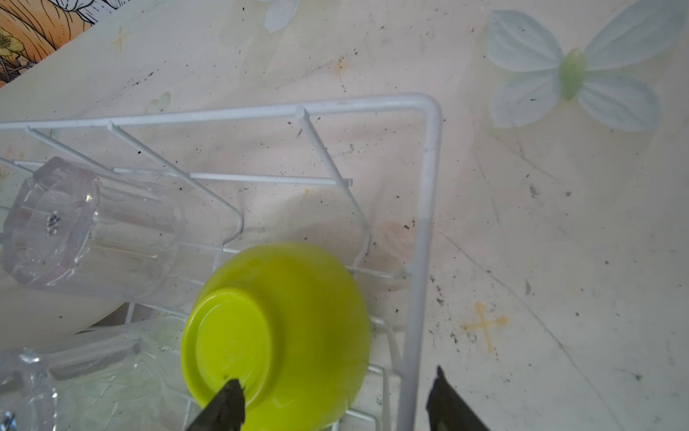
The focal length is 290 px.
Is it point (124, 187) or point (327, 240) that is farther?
point (327, 240)

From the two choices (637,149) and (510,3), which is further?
(510,3)

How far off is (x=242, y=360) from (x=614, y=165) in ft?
0.730

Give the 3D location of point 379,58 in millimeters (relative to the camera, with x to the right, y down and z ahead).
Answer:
(27, -116, 238)

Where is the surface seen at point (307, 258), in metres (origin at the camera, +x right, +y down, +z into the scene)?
(-0.021, 0.023, 0.164)

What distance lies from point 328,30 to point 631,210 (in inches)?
9.68

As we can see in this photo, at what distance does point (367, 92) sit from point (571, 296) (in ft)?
0.607

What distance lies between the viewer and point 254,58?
11.16 inches

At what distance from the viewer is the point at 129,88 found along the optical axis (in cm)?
34.0

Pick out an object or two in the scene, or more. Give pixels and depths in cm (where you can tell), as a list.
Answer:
- upturned lime-green bowl (287,312): 13.4 cm
- dish rack (424,223)

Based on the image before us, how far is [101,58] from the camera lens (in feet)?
1.224

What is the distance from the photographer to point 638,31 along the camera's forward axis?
0.603 feet

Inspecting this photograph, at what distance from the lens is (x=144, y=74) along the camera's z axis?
33.6 centimetres

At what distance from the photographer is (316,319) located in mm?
138

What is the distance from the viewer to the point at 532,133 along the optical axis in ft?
0.623

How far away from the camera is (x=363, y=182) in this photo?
22.0 cm

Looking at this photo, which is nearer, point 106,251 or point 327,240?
point 106,251

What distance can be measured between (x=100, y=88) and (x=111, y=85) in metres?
0.021
